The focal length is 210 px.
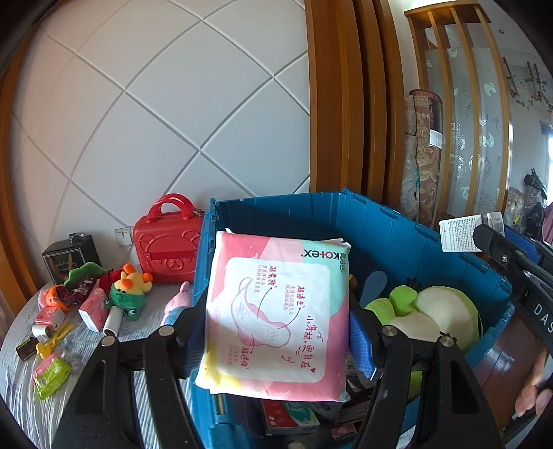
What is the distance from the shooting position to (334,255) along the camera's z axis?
9.6 centimetres

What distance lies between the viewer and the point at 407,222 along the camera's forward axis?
37.8 cm

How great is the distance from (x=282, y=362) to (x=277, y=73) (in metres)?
0.929

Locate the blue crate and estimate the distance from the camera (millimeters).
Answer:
(397,235), 407 millimeters

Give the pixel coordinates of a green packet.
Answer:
[52, 376]

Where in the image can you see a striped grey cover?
[20, 366]

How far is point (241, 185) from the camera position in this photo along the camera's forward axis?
828 millimetres

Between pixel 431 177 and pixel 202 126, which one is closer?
pixel 202 126

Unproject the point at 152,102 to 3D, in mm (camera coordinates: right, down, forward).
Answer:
(-454, -487, 579)

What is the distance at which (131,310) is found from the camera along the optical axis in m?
0.498

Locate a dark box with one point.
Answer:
[70,255]

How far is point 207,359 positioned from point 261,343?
0.026m

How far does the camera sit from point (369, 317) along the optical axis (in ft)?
0.271

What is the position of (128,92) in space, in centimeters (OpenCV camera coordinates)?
(-55.6, -53.3, 52.1)

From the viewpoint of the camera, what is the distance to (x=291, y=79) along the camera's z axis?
28.00 inches

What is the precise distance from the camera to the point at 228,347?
8.1cm

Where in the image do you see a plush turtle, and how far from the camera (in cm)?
(127, 290), 51.2 cm

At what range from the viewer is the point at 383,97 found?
0.703 metres

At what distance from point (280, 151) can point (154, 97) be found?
55.7cm

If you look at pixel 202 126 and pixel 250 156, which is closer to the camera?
pixel 202 126

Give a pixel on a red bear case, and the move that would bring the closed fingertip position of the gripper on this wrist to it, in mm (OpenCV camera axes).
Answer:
(169, 249), offset (-334, 14, 484)

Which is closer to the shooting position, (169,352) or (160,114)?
(169,352)

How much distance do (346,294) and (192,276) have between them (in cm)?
65.9
